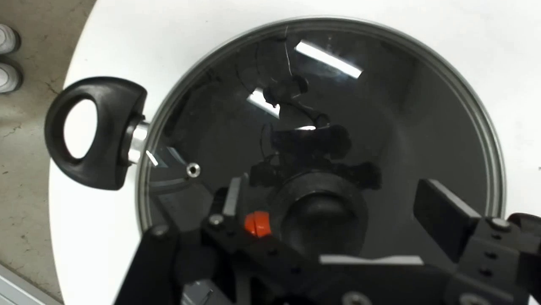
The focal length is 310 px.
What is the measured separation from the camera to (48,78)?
105.5 cm

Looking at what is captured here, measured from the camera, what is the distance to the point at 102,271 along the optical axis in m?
0.35

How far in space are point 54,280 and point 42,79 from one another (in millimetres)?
742

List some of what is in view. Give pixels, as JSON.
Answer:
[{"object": "tomato", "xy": [257, 223]}, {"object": "black lid knob", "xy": [323, 216]}]

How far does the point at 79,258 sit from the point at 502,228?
0.40 metres

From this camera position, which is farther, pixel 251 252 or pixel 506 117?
pixel 506 117

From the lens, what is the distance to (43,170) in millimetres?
1101

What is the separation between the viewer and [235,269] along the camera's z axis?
0.10 meters

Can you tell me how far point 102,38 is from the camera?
0.31 m

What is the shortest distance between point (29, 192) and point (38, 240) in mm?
184

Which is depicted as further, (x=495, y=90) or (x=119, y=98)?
(x=495, y=90)

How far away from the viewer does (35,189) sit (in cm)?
111.5

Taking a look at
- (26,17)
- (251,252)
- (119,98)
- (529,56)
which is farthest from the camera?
(26,17)

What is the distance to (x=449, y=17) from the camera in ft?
0.95

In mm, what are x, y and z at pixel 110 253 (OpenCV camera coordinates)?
(-179, 113, 349)

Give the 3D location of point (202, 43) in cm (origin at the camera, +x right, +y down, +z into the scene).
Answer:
(-6.8, -10.8, 30.8)

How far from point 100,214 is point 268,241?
311mm

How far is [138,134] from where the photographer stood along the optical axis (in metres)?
0.21
